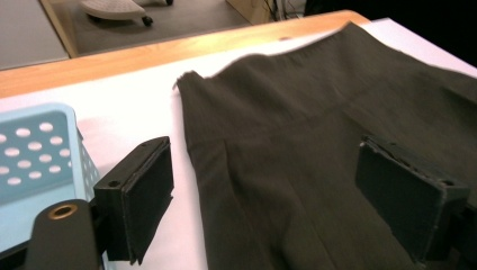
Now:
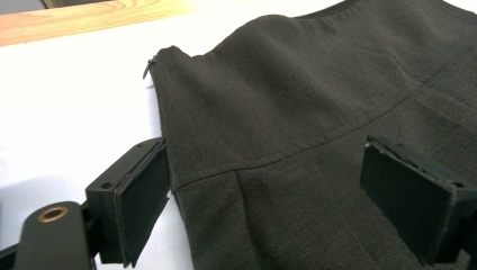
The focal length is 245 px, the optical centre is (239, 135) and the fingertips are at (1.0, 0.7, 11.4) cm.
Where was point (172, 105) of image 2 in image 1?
[191, 104]
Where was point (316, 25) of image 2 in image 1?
[288, 60]
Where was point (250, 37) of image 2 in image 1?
[240, 68]
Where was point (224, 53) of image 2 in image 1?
[224, 77]
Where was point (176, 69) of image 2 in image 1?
[194, 84]
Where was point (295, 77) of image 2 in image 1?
[267, 92]
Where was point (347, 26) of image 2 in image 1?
[310, 61]
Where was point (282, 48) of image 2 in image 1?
[261, 76]
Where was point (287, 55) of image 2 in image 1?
[263, 80]
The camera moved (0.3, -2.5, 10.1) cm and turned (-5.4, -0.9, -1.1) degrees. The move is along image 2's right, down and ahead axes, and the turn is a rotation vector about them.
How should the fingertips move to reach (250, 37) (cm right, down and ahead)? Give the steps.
Same point in image 1: (240, 68)
Lens distortion: small
Without the rotation = (240, 68) rotated by (5.4, 0.9, 1.1) degrees = (245, 43)
Disparity in y = 43 - 37 = 6 px, too small to triangulate
Estimated depth ≈ 22.3 cm
Right of the camera = (x - centre x) * depth / focal length = (250 - 239) * 22.3 / 245 = 1.0 cm
Down from the camera = (y - centre y) * depth / focal length = (37 - 135) * 22.3 / 245 = -8.9 cm
Offset = (right, down, depth) - fingertips = (1.0, -8.9, 22.3) - (1.0, 0.7, 11.4) = (0.0, -9.6, 10.9) cm
If I closed now, would that point be between the fingertips? no
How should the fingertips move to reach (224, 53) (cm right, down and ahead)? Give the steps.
Same point in image 1: (224, 77)
Lens distortion: small
Without the rotation = (224, 77) rotated by (5.4, 0.9, 1.1) degrees = (229, 52)
Disparity in x = 229 - 224 = 5 px, too small to triangulate
Estimated depth ≈ 22.4 cm
Right of the camera = (x - centre x) * depth / focal length = (224 - 239) * 22.4 / 245 = -1.4 cm
Down from the camera = (y - centre y) * depth / focal length = (53 - 135) * 22.4 / 245 = -7.5 cm
Offset = (right, down, depth) - fingertips = (-1.4, -7.5, 22.4) - (1.0, 0.7, 11.4) = (-2.4, -8.2, 11.0) cm
If I closed now, would that point be between the fingertips? no
